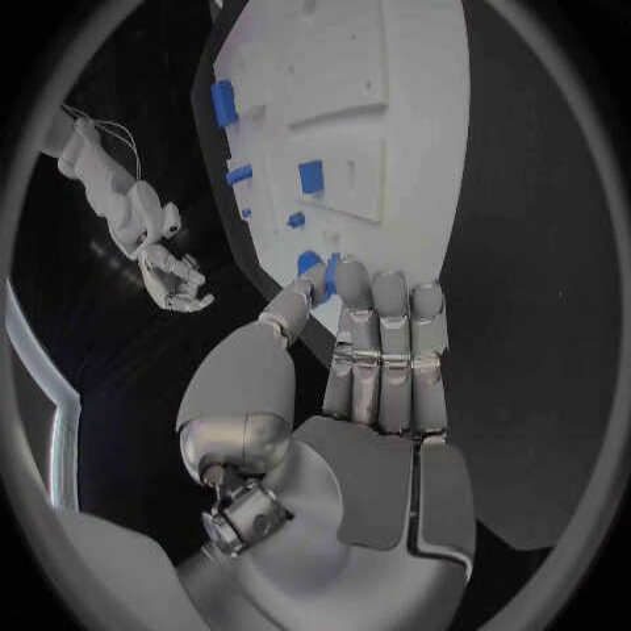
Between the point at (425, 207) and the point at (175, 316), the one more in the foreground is the point at (425, 207).
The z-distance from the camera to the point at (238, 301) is 1.036 m.
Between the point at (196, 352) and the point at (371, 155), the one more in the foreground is the point at (371, 155).
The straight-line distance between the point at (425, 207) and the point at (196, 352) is 1.074 m.
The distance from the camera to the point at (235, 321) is 0.941 m.
